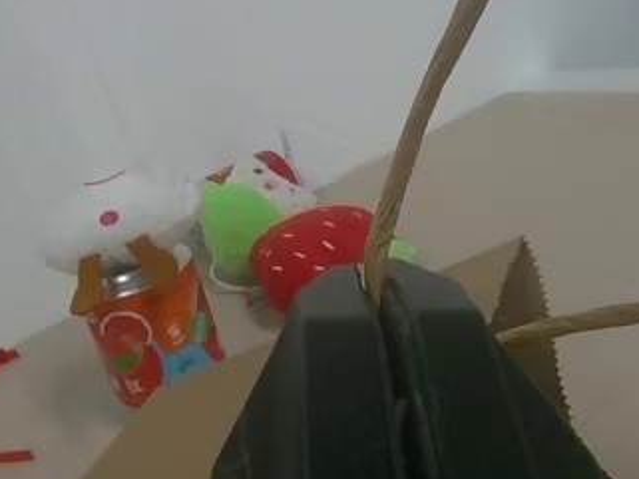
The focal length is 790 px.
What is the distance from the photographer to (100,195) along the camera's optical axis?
400 mm

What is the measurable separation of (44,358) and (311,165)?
0.979 feet

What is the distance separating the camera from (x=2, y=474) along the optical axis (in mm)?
419

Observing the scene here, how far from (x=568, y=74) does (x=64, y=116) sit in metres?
0.561

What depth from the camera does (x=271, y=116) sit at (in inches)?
27.23

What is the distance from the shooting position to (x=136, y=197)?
0.398 metres

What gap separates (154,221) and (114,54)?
0.827ft

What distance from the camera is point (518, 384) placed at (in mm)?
68

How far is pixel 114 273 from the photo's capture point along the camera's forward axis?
0.397m

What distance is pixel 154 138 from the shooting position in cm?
62.5

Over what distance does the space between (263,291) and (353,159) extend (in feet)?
0.835

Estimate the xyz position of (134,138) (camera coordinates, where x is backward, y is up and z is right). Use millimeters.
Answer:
(-614, 78, -143)

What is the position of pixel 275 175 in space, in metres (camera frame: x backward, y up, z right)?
(-0.582, 0.046, -0.032)

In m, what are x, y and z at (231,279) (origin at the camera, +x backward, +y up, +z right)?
(-0.547, -0.028, -0.060)

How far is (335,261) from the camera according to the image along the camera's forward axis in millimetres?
471

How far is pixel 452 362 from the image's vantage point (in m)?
0.068

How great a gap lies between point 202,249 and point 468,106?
15.37 inches

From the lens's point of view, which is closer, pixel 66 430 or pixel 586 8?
pixel 66 430

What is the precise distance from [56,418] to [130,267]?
124 mm
